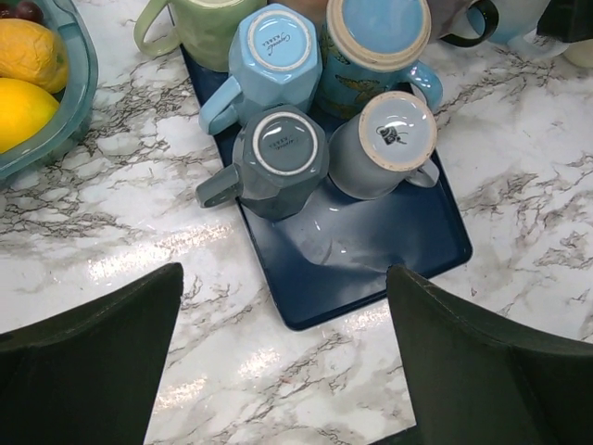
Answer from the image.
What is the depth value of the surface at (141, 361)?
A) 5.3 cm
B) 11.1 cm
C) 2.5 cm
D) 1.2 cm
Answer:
B)
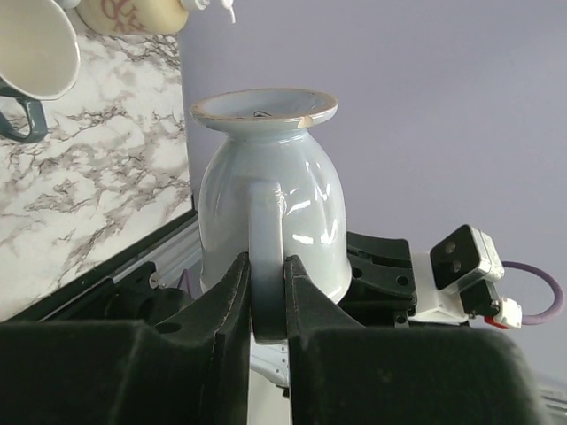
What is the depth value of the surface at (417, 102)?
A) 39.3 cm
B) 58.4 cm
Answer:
B)
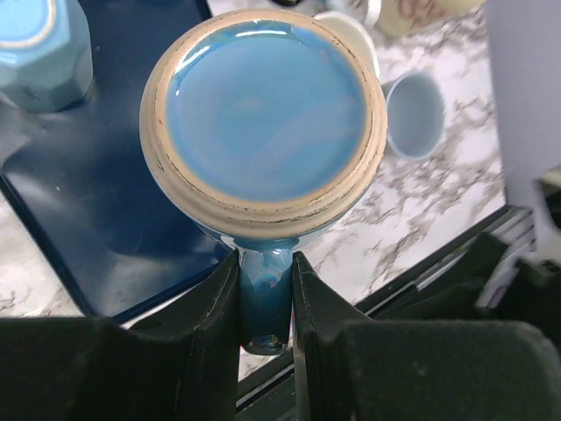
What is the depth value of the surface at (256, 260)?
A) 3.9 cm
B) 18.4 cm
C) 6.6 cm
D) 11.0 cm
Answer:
D)
